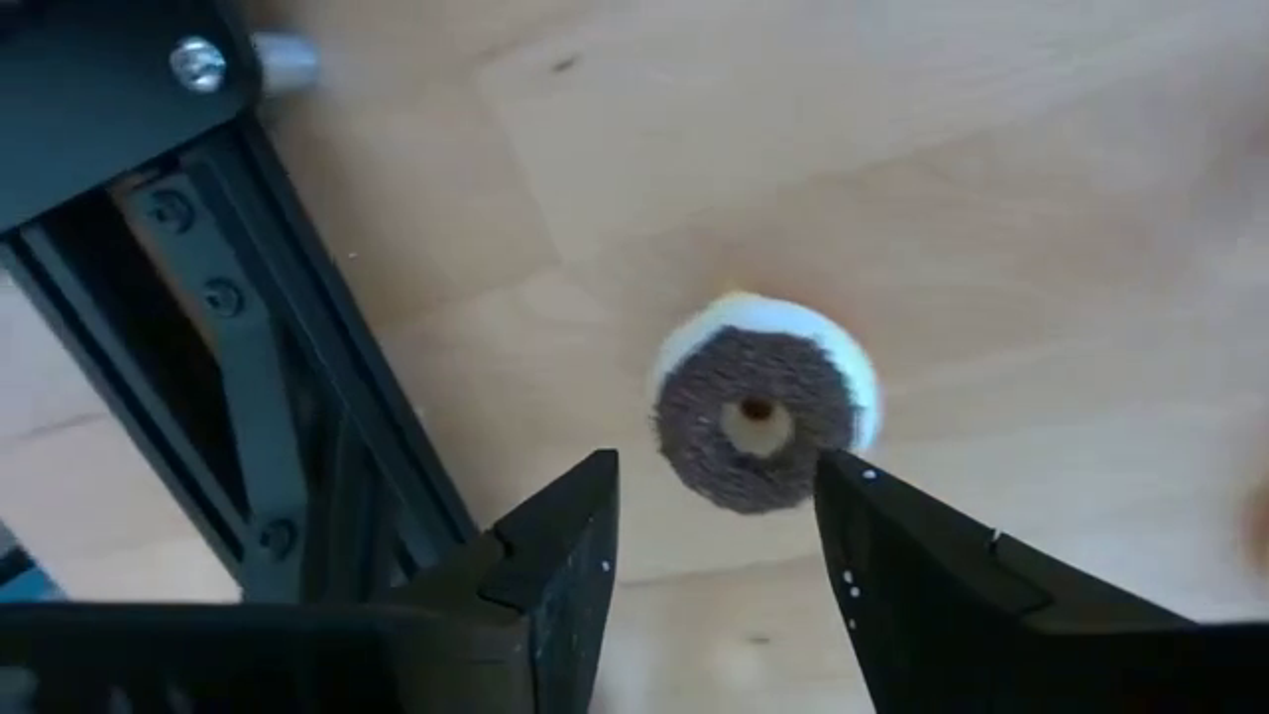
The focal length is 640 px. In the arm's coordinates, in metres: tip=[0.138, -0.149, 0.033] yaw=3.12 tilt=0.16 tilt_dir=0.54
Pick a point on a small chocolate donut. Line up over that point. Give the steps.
Small chocolate donut: at (756, 403)
Spot straight below the gripper: (707, 397)
Error right in the picture ≈ 0.010 m
Error up in the picture ≈ -0.001 m
Picture right, in the arm's axes = (cos(yaw), sin(yaw)) = (cos(3.12), sin(3.12)) = (-1.000, 0.022)
Picture up, in the arm's axes = (-sin(yaw), cos(yaw)) = (-0.022, -1.000)
Move = error right × picture right + error up × picture up = 0.010 × (-1.000, 0.022) + (-0.001) × (-0.022, -1.000) = (-0.010, 0.001) m
Target = tip + move = (0.138, -0.149) + (-0.010, 0.001) = (0.128, -0.148) m
Distance to move = √((-0.010)² + 0.001²) = 0.010 m
Already lined up (within 0.02 m)? 0.010 < 0.02, so yes
